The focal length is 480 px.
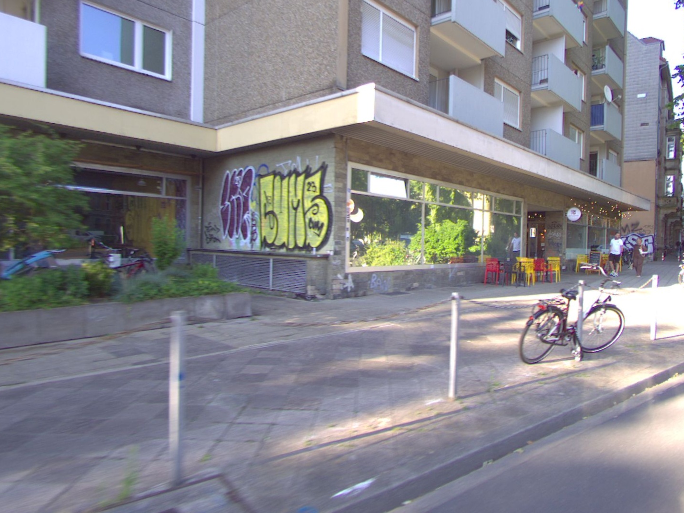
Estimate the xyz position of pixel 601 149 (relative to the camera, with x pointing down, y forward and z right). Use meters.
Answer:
(-5.80, 25.91, 14.63)

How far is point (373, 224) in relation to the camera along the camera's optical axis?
13.9 m

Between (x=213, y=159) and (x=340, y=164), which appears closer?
(x=340, y=164)

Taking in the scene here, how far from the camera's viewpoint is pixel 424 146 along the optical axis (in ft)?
38.1

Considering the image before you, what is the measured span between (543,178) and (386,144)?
7803 millimetres

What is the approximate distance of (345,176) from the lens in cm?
1049

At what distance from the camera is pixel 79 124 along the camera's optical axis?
34.3 ft

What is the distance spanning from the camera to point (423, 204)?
41.4 ft

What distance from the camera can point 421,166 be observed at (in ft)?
41.3

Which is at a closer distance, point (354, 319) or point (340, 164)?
point (354, 319)

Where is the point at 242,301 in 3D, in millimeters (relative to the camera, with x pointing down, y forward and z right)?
(862, 9699, -1981)

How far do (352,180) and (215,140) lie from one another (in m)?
4.29

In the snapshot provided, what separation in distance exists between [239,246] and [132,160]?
138 inches

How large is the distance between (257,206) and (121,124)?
3519 mm

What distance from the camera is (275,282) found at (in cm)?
1102

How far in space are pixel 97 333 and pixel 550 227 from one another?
772 inches

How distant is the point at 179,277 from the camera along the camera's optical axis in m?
7.69

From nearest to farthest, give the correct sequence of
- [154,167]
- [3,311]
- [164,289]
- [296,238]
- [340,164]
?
[3,311] < [164,289] < [340,164] < [296,238] < [154,167]

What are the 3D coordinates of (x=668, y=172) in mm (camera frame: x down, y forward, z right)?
(-7576, 43129, 30860)

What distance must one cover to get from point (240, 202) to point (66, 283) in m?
6.62

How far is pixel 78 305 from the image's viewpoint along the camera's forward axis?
6.23 meters

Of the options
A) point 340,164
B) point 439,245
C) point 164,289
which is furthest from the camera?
point 439,245

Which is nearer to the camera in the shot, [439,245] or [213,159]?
[213,159]
